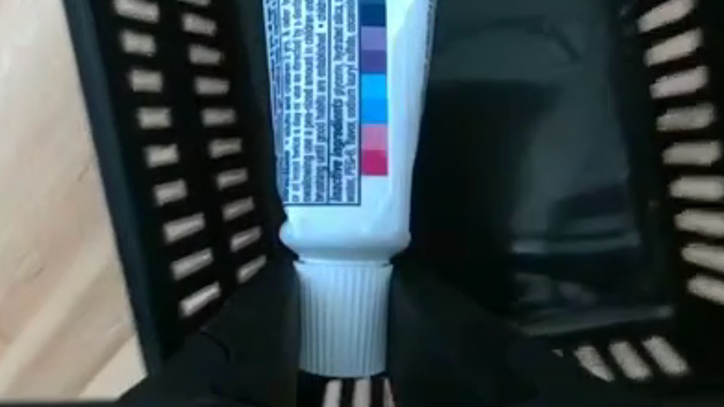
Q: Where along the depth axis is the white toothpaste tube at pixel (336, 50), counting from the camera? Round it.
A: The camera is 9 cm from the white toothpaste tube at pixel (336, 50).
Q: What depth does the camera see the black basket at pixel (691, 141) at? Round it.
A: I'd say 12 cm.
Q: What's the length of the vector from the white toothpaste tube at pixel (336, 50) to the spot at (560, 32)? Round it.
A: About 6 cm apart.
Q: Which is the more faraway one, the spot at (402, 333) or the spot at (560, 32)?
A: The spot at (560, 32) is deeper.
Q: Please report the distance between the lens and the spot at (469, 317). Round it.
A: Depth: 8 cm.
